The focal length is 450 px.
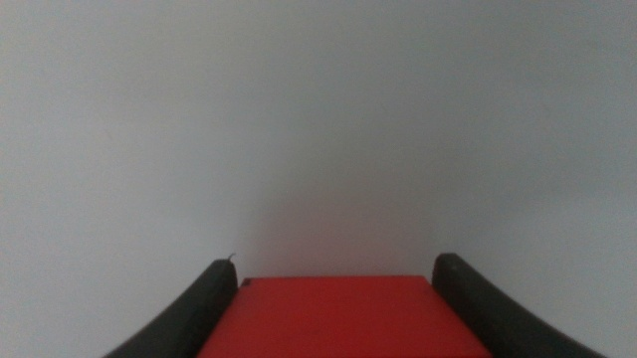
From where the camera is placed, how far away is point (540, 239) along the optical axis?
0.150 metres

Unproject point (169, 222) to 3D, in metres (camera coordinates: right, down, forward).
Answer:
(-0.047, 0.014, 0.145)

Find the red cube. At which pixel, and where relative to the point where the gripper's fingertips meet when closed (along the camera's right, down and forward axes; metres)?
[338, 317], offset (0.001, 0.000, -0.018)

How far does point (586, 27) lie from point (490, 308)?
0.360 feet

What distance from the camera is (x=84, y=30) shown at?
0.142 m

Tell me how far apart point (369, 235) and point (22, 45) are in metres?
0.125

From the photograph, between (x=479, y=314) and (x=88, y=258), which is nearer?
(x=479, y=314)

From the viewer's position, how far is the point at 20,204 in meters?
0.143

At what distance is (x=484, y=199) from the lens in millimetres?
149

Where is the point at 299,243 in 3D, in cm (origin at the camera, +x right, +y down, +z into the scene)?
(-0.6, 2.1, 14.6)

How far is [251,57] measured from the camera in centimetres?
14.4

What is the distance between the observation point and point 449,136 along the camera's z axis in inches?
5.81

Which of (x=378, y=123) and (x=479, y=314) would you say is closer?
(x=479, y=314)

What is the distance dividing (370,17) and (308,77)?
28mm

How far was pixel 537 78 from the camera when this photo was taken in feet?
0.485

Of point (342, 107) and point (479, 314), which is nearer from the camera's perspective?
point (479, 314)

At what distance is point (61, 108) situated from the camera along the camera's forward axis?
0.467 ft
